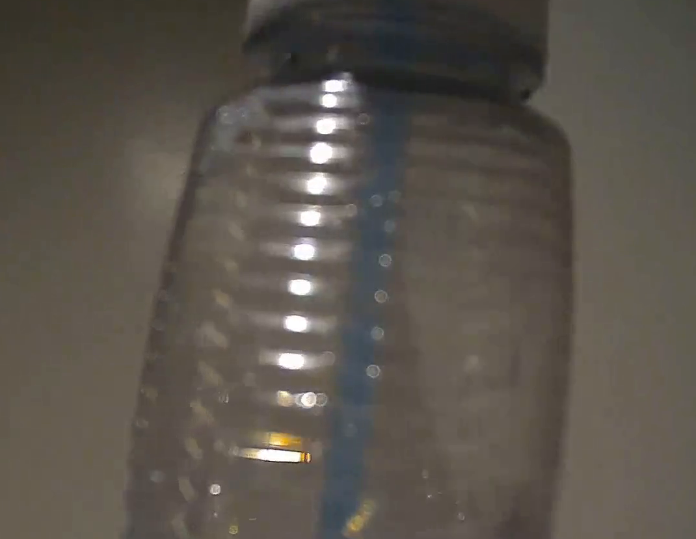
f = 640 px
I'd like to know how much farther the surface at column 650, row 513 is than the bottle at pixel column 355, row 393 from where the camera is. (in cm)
21.7 cm
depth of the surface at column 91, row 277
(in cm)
62.2 cm
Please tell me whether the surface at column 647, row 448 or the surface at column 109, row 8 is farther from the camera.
The surface at column 109, row 8
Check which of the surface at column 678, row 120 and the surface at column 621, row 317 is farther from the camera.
The surface at column 678, row 120
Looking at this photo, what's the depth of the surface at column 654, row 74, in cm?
43.5 cm
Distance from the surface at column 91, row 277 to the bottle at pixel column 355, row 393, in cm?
60.0 cm
